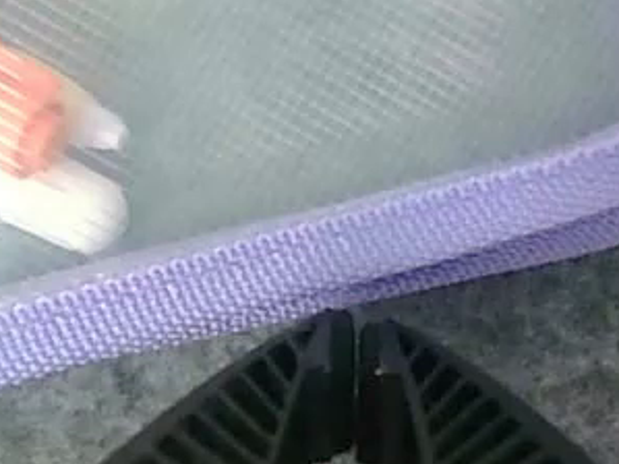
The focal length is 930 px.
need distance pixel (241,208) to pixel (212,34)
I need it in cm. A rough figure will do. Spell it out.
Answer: Three centimetres
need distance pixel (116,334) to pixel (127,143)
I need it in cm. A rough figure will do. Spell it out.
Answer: Four centimetres
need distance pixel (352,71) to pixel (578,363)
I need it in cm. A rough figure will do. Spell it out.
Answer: Six centimetres
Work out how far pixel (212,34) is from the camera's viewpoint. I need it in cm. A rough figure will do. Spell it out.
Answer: Fifteen centimetres
